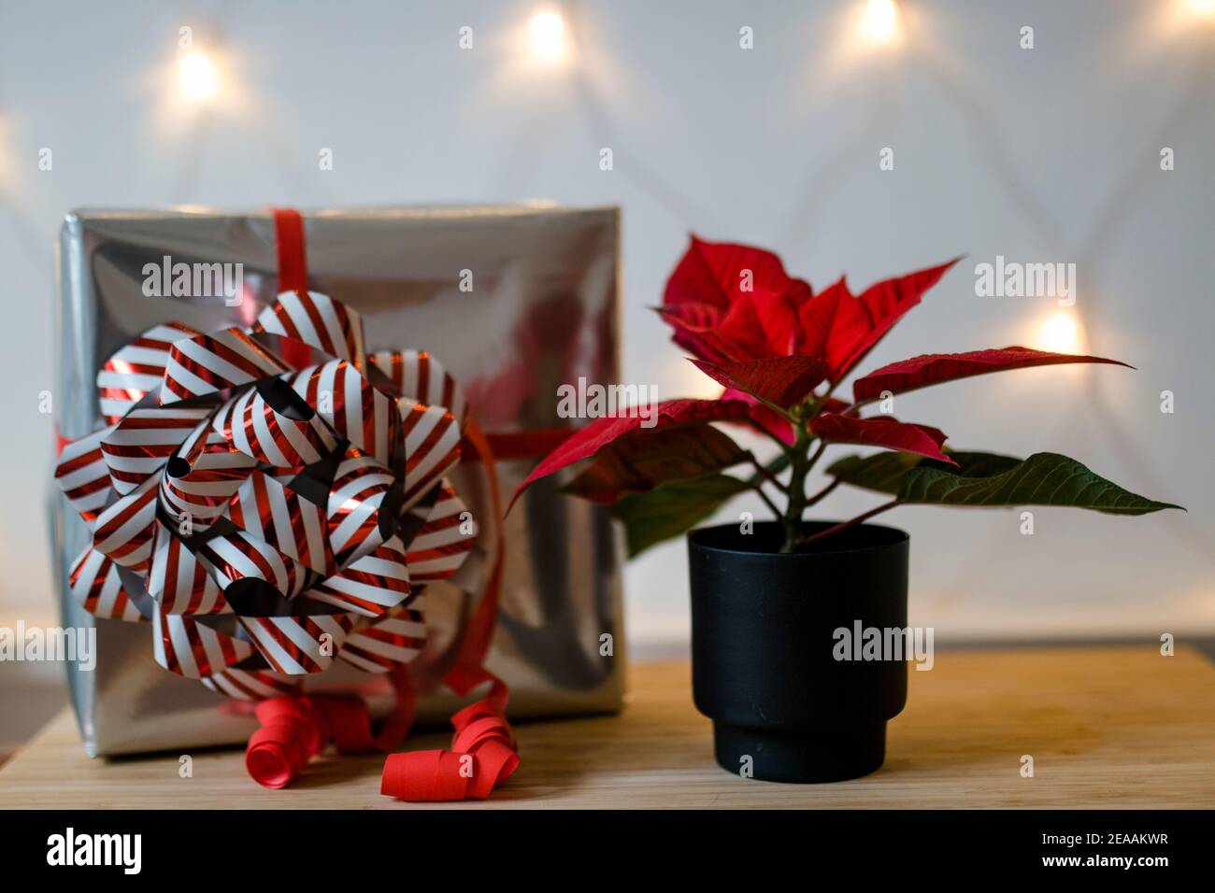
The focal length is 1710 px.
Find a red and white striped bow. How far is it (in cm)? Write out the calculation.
Location: (271, 497)
Opposite edges: (74, 562), (457, 457)
Size in the image = sqrt((457 - 74)**2 + (562 - 457)**2) = 397 px
Actual size ~ 14.5 cm
Distance = focal length * actual size / size in the image = 1710 * 14.5 / 397 = 62.5 cm
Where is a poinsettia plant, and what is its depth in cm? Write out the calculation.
Location: (802, 412)
Opposite edges: (564, 441), (1171, 504)
Size in the image = sqrt((1171 - 564)**2 + (504 - 441)**2) = 610 px
Actual size ~ 22.8 cm
Distance = focal length * actual size / size in the image = 1710 * 22.8 / 610 = 63.9 cm
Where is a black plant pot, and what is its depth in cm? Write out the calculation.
Location: (797, 649)
Opposite edges: (778, 525), (802, 780)
Size in the image = sqrt((802 - 778)**2 + (780 - 525)**2) = 256 px
Actual size ~ 9.3 cm
Distance = focal length * actual size / size in the image = 1710 * 9.3 / 256 = 62.1 cm
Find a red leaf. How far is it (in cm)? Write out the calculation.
Location: (956, 368)
Opposite edges: (851, 385), (1129, 366)
Size in the image = sqrt((1129 - 851)**2 + (385 - 366)**2) = 279 px
Actual size ~ 9.8 cm
Distance = focal length * actual size / size in the image = 1710 * 9.8 / 279 = 60.1 cm
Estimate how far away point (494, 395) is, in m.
0.70
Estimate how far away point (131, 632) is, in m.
0.67
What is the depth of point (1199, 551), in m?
0.85
